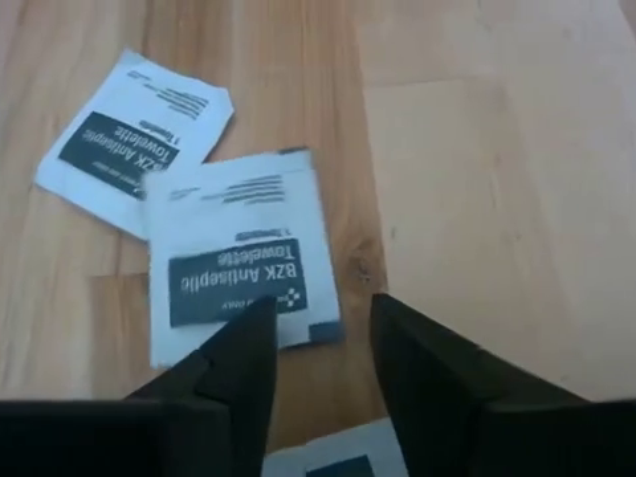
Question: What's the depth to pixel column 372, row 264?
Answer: Around 11.4 centimetres

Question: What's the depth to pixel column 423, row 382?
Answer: Around 7.7 centimetres

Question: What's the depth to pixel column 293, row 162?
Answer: Around 12.5 centimetres

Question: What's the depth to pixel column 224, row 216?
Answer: Around 11.9 centimetres

